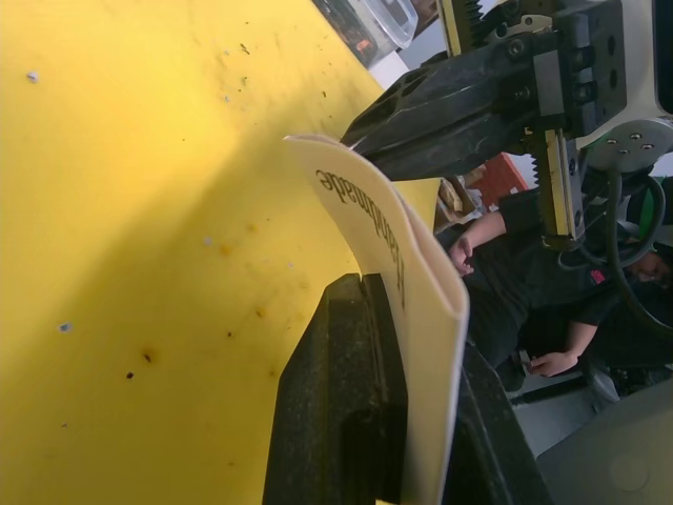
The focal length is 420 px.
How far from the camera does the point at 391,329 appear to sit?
68mm

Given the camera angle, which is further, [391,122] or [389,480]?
[391,122]

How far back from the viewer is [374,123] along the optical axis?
109 millimetres

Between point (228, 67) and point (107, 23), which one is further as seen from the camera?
point (228, 67)

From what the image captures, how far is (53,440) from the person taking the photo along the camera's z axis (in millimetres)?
83

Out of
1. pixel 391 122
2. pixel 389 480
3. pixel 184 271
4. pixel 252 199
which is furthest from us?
pixel 252 199

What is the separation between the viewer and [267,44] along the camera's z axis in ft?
0.797

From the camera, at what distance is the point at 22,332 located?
3.46 inches

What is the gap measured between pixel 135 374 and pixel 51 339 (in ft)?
0.066

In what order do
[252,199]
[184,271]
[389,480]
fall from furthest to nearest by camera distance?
[252,199]
[184,271]
[389,480]

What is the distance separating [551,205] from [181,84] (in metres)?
0.150

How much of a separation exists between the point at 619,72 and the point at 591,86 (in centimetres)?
1.5

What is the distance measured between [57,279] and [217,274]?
0.155 ft

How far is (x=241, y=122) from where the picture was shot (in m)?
0.187

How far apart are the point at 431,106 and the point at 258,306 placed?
0.281 ft

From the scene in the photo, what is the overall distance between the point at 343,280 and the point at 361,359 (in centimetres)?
2.5

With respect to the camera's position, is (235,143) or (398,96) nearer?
(398,96)

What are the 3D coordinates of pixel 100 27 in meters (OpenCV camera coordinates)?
(-0.086, -0.081, 0.149)

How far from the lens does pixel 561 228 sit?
0.473 ft

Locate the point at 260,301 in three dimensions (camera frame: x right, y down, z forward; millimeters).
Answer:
(-27, 18, 147)

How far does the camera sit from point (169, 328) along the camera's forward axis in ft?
0.374

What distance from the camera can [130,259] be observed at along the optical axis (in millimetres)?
116

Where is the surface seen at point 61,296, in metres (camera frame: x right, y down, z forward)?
(-0.065, 0.011, 0.098)
